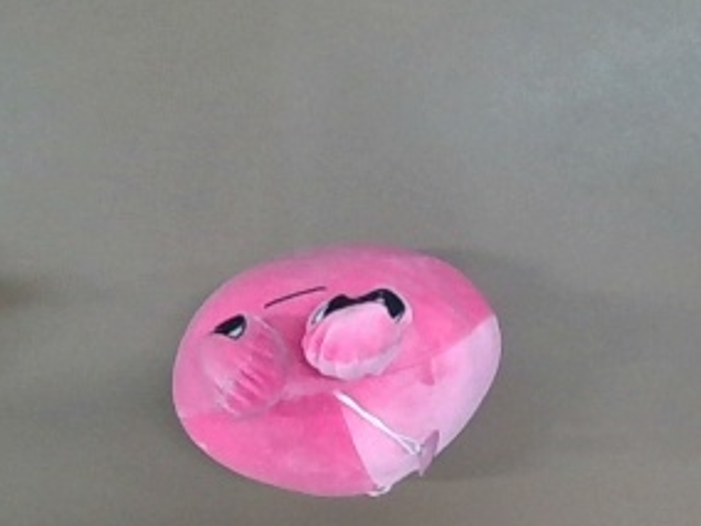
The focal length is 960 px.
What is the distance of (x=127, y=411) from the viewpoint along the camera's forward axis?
66.6cm

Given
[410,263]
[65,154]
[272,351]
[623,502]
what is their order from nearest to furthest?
[272,351]
[410,263]
[623,502]
[65,154]

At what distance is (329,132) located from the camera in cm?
63.3

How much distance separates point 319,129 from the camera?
0.634 m

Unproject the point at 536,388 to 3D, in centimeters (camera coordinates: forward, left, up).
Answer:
(62.3, -12.4, -8.3)

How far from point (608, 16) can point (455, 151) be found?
0.126 m

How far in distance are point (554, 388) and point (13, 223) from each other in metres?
0.373

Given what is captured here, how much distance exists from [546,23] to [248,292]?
0.838 ft

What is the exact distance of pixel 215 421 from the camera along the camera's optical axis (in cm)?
52.1

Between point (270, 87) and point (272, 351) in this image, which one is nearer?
point (272, 351)

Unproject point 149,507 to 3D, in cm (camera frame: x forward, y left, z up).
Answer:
(66.9, 13.9, -17.0)

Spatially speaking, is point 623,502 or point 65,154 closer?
point 623,502

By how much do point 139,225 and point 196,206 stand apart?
1.59 inches

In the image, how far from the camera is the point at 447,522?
0.638 m

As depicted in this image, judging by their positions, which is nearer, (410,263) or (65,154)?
(410,263)

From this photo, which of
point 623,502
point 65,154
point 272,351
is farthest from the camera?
point 65,154

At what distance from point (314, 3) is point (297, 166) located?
0.101m

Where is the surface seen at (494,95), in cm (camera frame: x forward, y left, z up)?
(61.6, -9.2, 10.5)

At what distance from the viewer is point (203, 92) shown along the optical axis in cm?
64.4

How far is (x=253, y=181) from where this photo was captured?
643 mm

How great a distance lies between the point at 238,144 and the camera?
2.108 feet

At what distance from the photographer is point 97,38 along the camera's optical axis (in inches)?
25.67

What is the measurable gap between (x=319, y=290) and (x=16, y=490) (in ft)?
1.023
